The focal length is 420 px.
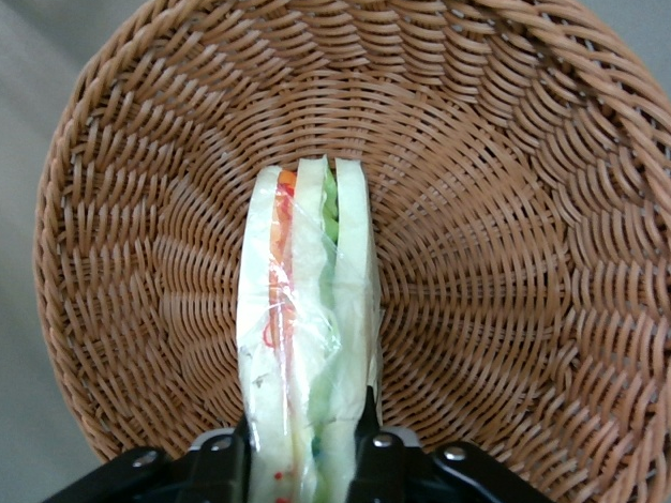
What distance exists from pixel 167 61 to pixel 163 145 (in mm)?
46

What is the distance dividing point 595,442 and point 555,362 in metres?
0.04

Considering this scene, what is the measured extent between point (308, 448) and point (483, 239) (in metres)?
0.12

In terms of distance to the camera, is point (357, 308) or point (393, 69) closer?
point (357, 308)

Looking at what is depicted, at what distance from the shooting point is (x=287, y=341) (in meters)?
0.13

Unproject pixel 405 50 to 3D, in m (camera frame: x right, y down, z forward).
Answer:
(0.030, -0.086, 0.178)

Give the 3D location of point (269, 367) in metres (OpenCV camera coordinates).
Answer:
(-0.021, 0.037, 0.132)

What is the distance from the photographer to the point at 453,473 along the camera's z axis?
0.10m

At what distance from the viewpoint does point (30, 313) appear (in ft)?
0.95

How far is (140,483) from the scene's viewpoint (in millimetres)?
100

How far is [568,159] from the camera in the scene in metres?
0.17

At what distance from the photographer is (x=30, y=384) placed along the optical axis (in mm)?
300

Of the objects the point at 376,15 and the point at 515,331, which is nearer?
the point at 376,15

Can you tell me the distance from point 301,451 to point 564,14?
0.16 m

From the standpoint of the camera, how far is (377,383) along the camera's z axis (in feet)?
0.54

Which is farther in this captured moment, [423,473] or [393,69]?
[393,69]

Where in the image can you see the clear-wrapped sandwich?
(303, 324)

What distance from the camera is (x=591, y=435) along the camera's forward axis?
169 mm
